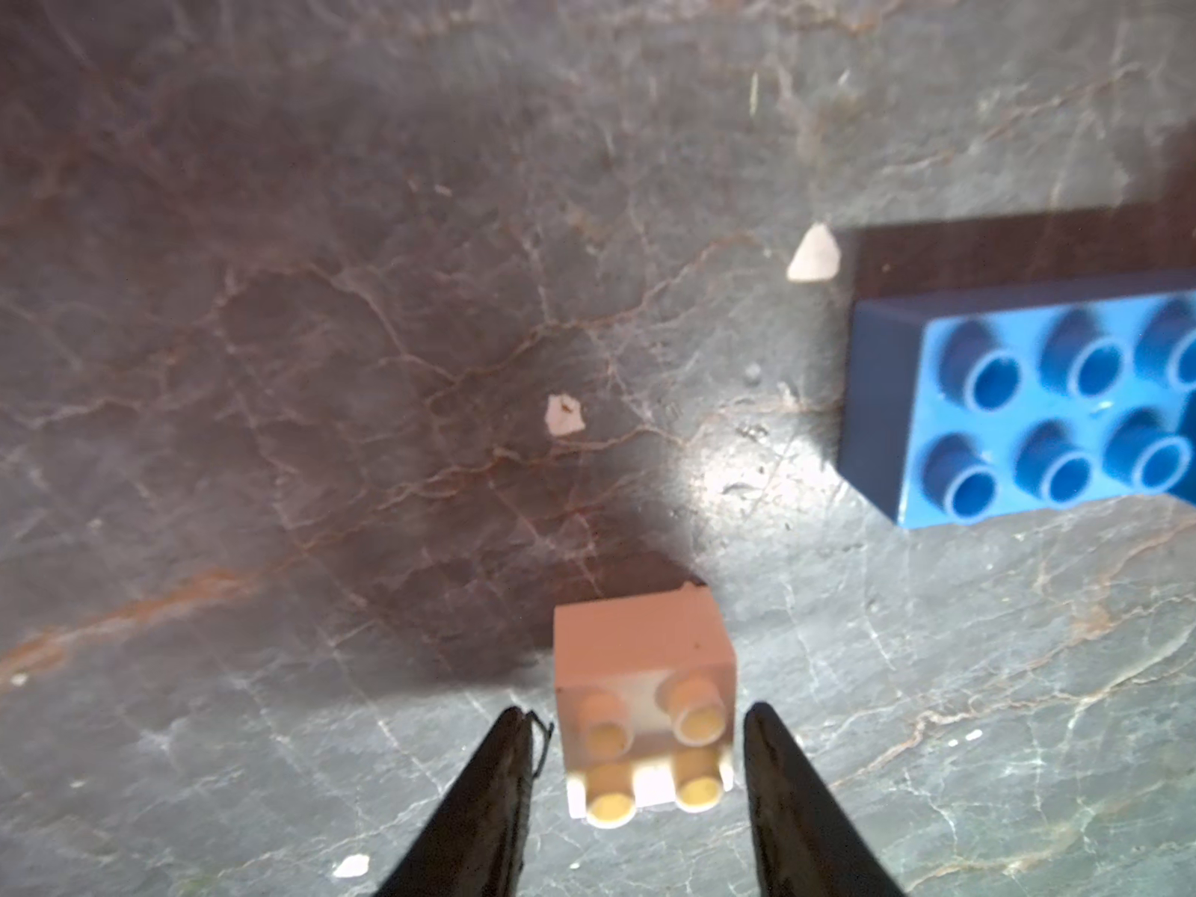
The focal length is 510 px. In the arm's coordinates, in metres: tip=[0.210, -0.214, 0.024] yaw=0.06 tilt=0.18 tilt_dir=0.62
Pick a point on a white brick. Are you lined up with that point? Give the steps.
White brick: at (642, 684)
Where the gripper would land: (637, 732)
Offset right in the image ≈ 0.000 m
Offset up in the image ≈ 0.016 m
Image right, in the arm's axes = (cos(yaw), sin(yaw)) = (cos(0.06), sin(0.06)) = (0.998, 0.060)
Image up, in the arm's axes = (-sin(yaw), cos(yaw)) = (-0.060, 0.998)
Move = offset right × image right + offset up × image up = 0.000 × (0.998, 0.060) + 0.016 × (-0.060, 0.998) = (-0.001, 0.016) m
Goal = tip + move = (0.210, -0.214) + (-0.001, 0.016) = (0.209, -0.198) m
Distance to move = √((-0.001)² + 0.016²) = 0.016 m
Lined up (within 0.02 m)? 0.016 < 0.02, so yes
